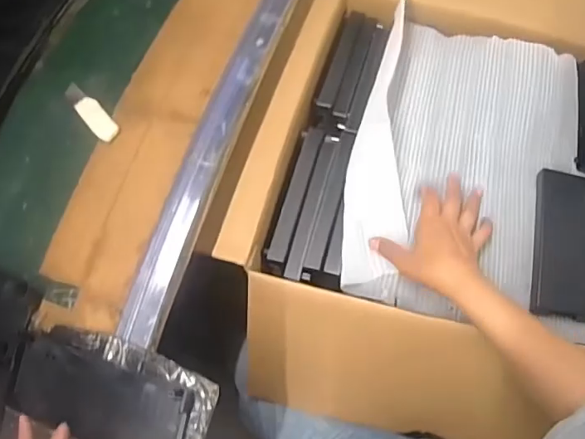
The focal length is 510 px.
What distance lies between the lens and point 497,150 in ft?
1.858

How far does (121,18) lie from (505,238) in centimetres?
52.4

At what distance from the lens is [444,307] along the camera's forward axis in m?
0.504

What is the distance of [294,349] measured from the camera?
0.546m

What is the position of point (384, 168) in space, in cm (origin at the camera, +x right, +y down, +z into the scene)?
(9.8, -5.4, 53.8)

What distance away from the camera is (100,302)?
0.440 meters

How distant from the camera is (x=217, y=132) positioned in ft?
1.613

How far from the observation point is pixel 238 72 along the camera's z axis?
517mm

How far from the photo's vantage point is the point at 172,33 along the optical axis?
1.813 ft

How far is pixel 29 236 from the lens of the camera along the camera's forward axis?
0.468m

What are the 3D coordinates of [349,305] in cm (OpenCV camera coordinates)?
(5.7, 8.8, 51.3)

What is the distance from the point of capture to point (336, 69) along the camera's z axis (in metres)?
0.640

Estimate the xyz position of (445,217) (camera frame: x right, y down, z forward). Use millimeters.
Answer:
(152, -1, 494)
